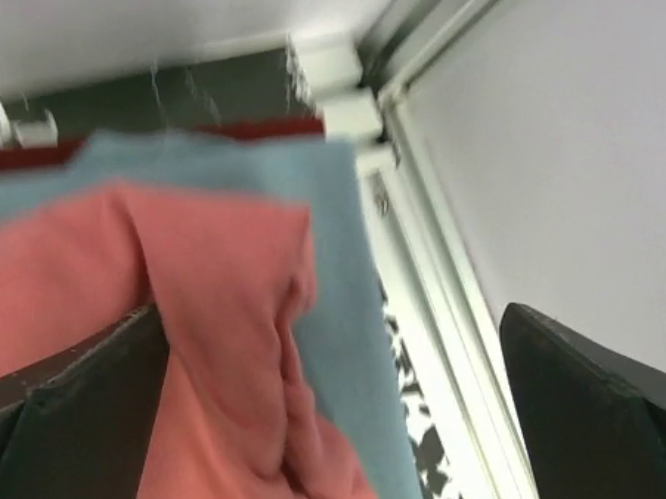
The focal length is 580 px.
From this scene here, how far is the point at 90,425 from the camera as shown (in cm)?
10.5

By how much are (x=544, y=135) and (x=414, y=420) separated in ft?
0.439

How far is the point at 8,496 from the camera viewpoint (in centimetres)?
7.9

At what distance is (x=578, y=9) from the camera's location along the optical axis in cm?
20.1

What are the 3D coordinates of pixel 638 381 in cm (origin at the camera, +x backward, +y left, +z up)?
(-9.3, -5.0, -2.1)

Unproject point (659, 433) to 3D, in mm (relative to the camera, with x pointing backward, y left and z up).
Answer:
(-77, -44, -25)

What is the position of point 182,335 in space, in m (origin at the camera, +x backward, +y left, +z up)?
(-0.147, 0.038, -0.022)

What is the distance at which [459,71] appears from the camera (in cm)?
27.0

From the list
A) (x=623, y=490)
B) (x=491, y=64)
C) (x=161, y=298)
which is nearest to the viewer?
(x=623, y=490)

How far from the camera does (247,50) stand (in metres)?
0.257

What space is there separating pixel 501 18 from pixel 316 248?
0.422 feet

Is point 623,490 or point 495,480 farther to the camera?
point 495,480

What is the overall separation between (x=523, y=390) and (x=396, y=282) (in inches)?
5.73

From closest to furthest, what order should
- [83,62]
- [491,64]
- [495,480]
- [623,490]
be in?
[623,490]
[83,62]
[491,64]
[495,480]

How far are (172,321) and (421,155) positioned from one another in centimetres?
19.5

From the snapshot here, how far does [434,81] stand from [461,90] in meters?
0.020

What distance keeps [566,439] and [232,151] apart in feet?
0.441

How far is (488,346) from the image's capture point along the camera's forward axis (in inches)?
11.88

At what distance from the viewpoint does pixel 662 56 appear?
17.9cm

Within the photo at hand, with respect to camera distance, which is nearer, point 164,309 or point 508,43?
point 164,309

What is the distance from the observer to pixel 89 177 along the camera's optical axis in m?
0.180

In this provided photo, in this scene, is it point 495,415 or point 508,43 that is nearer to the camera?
point 508,43

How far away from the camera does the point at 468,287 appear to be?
30.2cm
